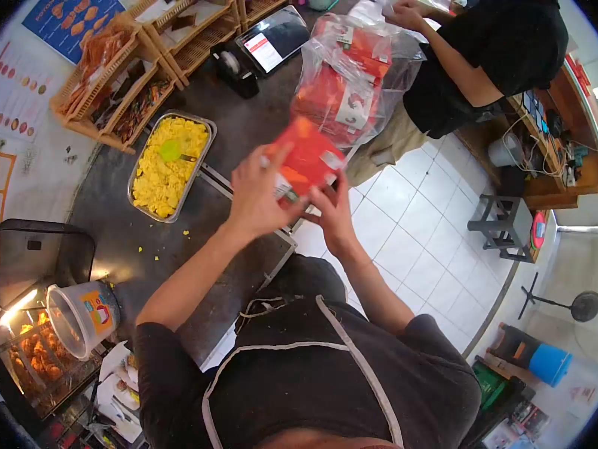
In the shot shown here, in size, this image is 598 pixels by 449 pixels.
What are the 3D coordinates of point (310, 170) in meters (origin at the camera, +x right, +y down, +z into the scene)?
(0.018, -0.087, 0.367)

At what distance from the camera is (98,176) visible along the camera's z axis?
57.0 cm

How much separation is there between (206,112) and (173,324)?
0.627m

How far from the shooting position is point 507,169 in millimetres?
1386

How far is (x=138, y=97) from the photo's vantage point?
560 mm

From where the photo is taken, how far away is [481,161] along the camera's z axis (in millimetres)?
1477

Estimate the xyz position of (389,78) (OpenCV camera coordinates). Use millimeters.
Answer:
(217, -349, 436)

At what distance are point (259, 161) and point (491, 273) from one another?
2288 millimetres

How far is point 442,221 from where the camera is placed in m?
1.493

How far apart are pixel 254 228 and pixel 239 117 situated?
0.451 metres

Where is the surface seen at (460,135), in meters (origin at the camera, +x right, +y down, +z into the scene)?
(1.319, -0.718, 1.428)

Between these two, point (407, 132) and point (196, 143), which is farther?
point (407, 132)

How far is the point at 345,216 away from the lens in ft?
1.165

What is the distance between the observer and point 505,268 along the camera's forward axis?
1.530 m

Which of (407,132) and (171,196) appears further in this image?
(407,132)

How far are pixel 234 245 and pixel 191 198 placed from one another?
13.60 inches

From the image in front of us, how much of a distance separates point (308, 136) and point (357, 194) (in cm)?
116.9

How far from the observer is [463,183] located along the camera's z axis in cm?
150.8

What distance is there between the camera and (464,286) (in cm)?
154.6

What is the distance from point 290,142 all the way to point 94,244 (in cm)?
79.2
